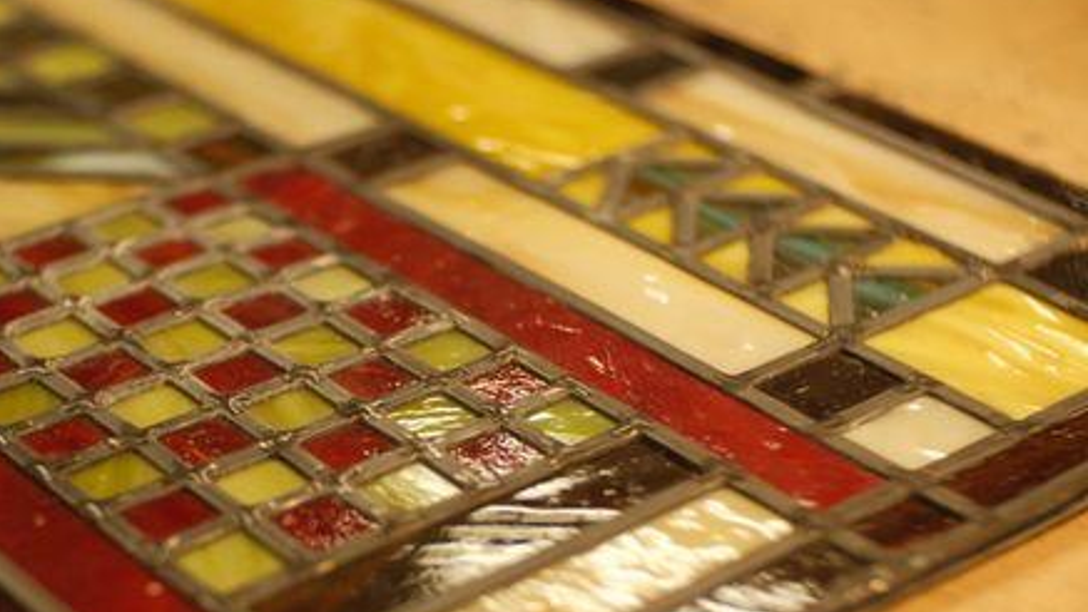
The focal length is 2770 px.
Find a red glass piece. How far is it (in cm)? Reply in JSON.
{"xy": [573, 339], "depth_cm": 61.1}
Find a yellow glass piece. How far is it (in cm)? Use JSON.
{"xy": [553, 605], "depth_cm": 52.9}
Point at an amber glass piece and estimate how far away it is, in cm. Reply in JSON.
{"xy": [474, 541], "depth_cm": 54.5}
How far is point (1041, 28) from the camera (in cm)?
75.9
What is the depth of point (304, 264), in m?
0.64
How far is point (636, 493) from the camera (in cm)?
55.8
